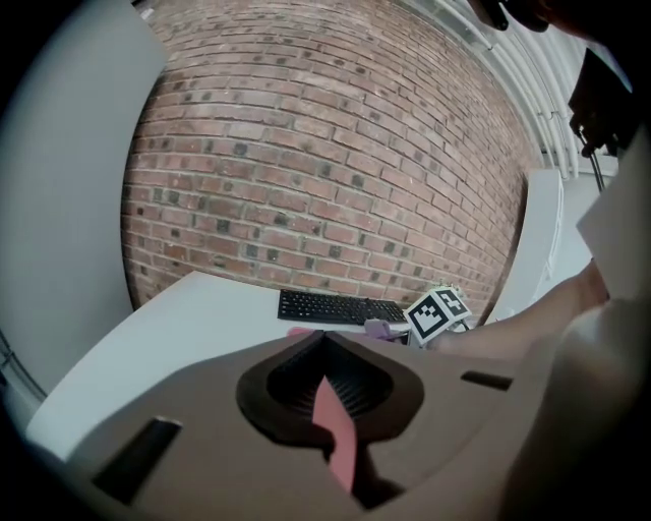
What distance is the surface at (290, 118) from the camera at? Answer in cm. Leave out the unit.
34.8
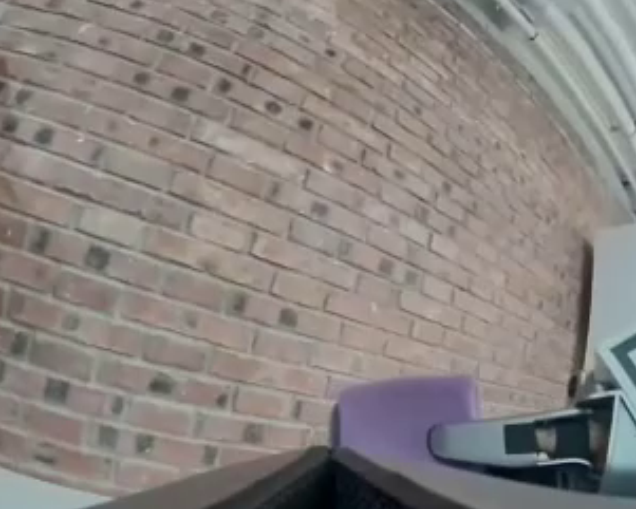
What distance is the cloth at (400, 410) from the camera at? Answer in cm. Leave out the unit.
22.2
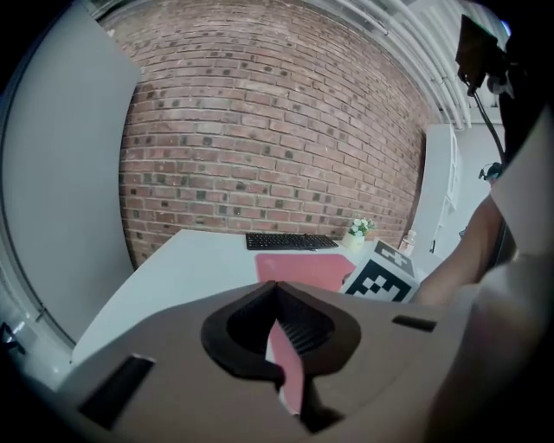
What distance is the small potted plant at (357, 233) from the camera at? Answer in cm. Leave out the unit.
57.6
